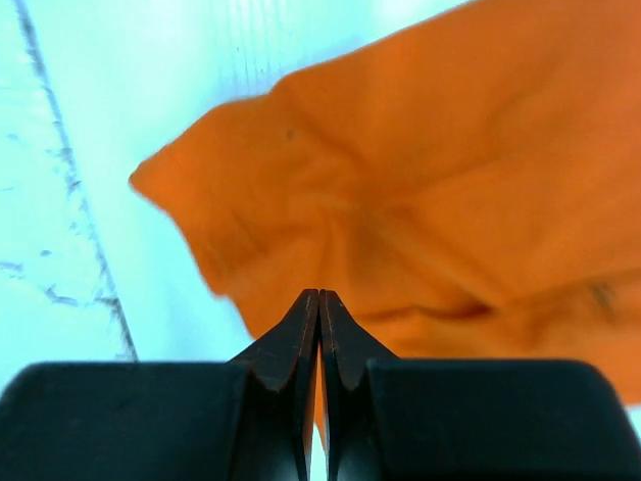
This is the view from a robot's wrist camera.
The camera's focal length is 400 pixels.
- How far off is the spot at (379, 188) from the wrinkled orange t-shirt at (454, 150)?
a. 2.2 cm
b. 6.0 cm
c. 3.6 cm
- c.
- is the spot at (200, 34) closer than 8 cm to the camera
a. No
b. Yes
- a.
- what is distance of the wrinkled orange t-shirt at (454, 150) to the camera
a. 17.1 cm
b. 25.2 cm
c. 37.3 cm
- a.
